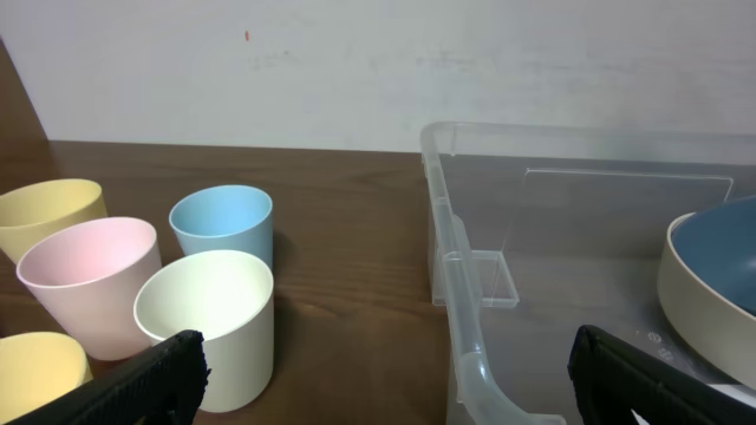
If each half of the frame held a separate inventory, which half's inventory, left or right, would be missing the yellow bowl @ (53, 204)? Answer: Right
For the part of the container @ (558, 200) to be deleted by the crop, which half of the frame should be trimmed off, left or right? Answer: Right
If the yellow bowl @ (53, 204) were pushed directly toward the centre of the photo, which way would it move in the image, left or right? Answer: Right
